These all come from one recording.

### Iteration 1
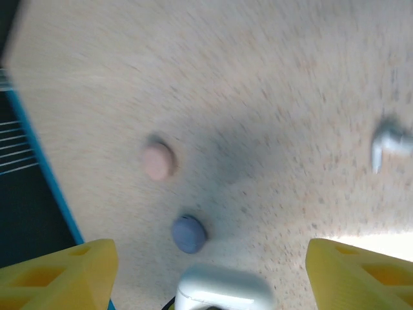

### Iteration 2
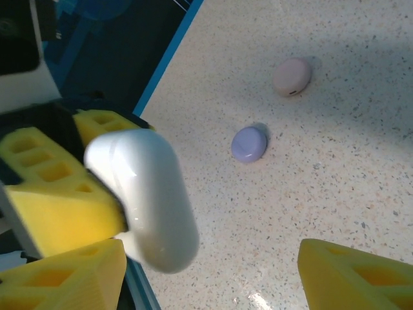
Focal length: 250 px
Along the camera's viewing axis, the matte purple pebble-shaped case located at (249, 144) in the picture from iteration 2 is 32.0 cm out.
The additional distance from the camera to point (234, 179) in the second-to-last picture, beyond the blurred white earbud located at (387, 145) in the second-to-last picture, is 10.0 cm.
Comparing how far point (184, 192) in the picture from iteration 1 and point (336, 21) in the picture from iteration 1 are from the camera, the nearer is point (336, 21) in the picture from iteration 1.
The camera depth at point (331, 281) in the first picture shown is 7.5 cm.
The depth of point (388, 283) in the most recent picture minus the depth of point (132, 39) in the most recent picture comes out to -54.8 cm.
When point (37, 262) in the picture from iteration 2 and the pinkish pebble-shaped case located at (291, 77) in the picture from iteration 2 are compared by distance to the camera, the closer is point (37, 262) in the picture from iteration 2.
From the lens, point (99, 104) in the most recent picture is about 14.4 cm away.
